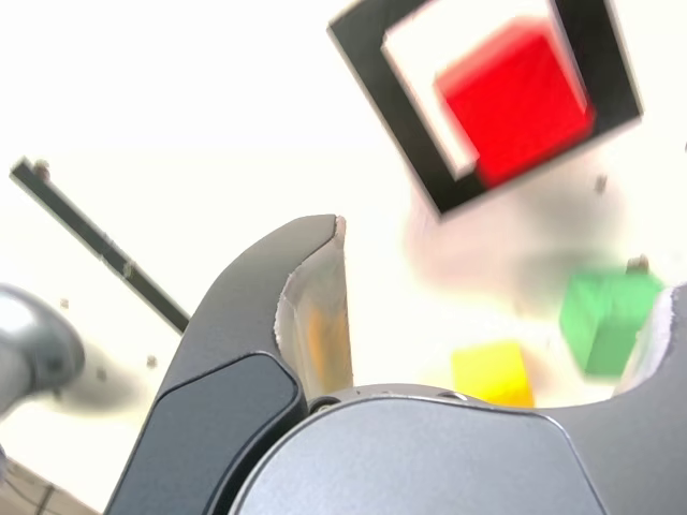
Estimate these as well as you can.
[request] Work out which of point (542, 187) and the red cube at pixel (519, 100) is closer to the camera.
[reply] The red cube at pixel (519, 100)
